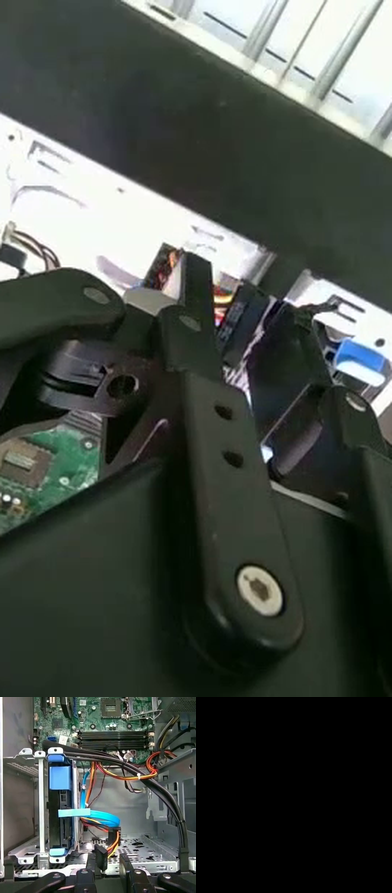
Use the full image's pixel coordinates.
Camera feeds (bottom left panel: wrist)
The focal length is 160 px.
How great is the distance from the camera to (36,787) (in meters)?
0.336

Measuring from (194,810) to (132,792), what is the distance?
0.117 metres

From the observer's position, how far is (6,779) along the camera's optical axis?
0.736ft

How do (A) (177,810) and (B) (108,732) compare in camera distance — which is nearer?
(A) (177,810)

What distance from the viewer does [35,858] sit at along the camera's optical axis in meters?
0.180

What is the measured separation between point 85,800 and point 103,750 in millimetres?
107

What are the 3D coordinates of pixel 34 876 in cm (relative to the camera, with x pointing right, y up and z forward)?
(-6.7, -8.5, 16.6)

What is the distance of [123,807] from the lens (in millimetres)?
341

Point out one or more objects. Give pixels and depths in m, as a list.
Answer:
- black connector [101, 857]: 0.156 m
- metal drive cage [21, 764]: 0.214 m
- disk [53, 823]: 0.185 m

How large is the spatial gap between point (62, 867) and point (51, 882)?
8.8 cm

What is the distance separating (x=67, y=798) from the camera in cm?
18.7

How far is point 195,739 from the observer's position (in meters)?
0.340

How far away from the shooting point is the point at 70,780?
19.0cm

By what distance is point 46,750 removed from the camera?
10.97 inches

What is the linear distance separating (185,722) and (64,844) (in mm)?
349

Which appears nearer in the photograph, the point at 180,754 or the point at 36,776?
the point at 36,776

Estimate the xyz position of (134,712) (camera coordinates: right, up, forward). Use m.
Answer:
(0.076, 0.168, 0.330)

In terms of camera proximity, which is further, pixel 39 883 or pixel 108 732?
pixel 108 732
